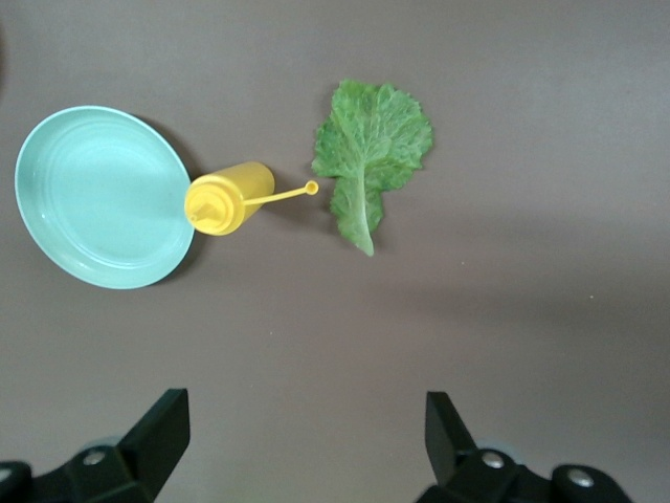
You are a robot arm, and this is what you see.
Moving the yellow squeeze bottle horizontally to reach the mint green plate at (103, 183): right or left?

left

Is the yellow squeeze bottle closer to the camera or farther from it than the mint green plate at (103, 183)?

closer

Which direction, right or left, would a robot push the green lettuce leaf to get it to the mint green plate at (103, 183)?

left

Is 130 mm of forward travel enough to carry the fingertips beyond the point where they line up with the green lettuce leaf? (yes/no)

No

